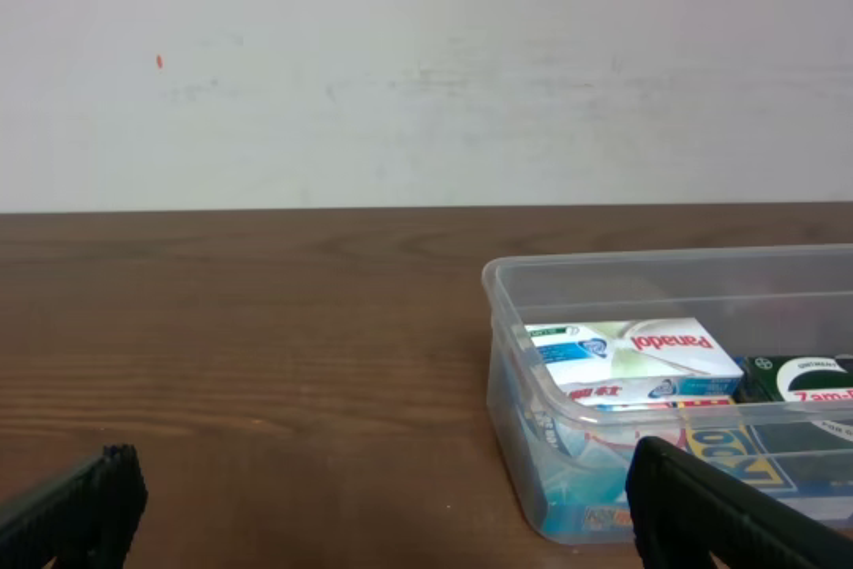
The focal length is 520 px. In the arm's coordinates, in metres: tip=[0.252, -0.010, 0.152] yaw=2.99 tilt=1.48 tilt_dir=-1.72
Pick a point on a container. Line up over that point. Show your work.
Container: at (782, 299)
Where the gripper would land: below the image
Offset right in the image ≈ 0.263 m
Offset up in the image ≈ 0.211 m
Image right, in the arm's axes = (cos(yaw), sin(yaw)) = (cos(2.99), sin(2.99)) = (-0.989, 0.151)
Image up, in the arm's axes = (-sin(yaw), cos(yaw)) = (-0.151, -0.989)
Move = offset right * image right + offset up * image up = 0.263 * (-0.989, 0.151) + 0.211 * (-0.151, -0.989) = (-0.292, -0.169) m
Goal = tip + move = (0.252, -0.010) + (-0.292, -0.169) = (-0.040, -0.179) m
Distance to move = sqrt((-0.292)^2 + (-0.169)^2) = 0.337 m
Lined up before moving (within 0.02 m)? 0.337 >= 0.02, so no
